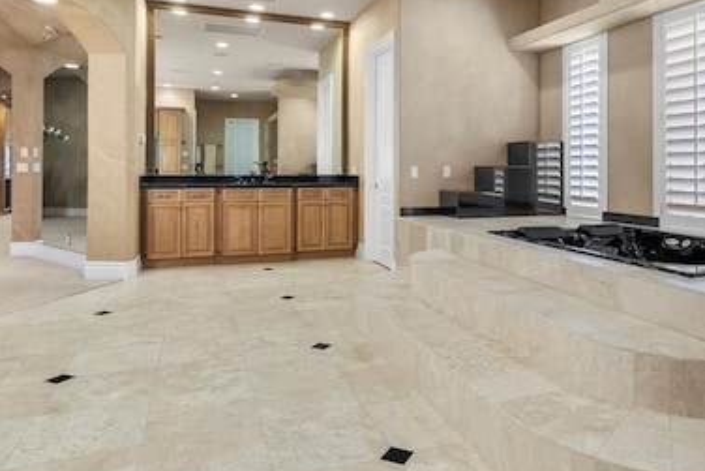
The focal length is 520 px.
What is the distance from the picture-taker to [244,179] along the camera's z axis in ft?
22.0

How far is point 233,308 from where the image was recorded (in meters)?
4.57

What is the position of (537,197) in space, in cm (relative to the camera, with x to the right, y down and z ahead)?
(190, -39, 507)

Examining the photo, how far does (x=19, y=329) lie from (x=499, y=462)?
3635 mm

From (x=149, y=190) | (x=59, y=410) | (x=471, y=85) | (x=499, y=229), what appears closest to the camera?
(x=59, y=410)

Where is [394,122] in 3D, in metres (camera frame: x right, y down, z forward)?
(0.45, -1.16, 5.15)

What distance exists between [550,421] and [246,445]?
126cm

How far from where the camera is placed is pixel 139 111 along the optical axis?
5.84 metres

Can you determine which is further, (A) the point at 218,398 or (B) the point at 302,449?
(A) the point at 218,398

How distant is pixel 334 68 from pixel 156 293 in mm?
3947

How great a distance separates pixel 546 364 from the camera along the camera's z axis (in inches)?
89.9

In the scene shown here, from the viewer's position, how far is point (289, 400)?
2784 mm

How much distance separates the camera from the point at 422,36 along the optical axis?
492 cm

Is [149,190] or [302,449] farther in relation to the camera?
[149,190]

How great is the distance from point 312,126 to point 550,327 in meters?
8.81

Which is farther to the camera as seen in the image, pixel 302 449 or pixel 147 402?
pixel 147 402

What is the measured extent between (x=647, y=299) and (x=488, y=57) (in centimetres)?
358

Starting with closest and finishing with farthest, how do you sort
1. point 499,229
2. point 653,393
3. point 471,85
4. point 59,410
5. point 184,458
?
point 653,393 < point 184,458 < point 59,410 < point 499,229 < point 471,85

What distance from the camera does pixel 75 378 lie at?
321 centimetres

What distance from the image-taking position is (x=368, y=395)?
2.81m

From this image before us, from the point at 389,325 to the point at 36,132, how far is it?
6.68 m

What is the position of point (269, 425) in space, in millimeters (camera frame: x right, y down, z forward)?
(-355, 840, 2543)

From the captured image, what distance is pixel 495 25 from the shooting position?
5.06 metres
